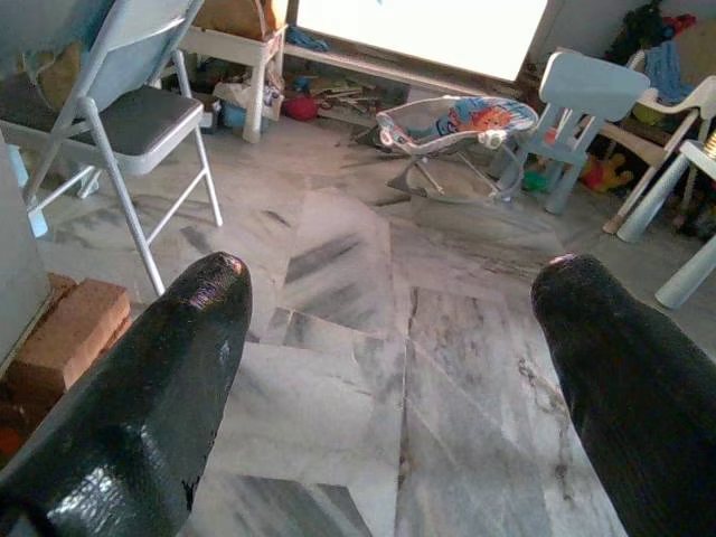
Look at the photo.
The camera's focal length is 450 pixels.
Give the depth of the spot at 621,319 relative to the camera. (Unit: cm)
7.7 centimetres.

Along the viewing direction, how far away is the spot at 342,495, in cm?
84.6 centimetres.

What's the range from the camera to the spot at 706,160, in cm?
164.2 centimetres.

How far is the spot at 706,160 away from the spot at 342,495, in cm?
172.4 centimetres.

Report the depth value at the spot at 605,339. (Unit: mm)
76 millimetres.

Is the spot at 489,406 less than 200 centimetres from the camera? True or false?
True.

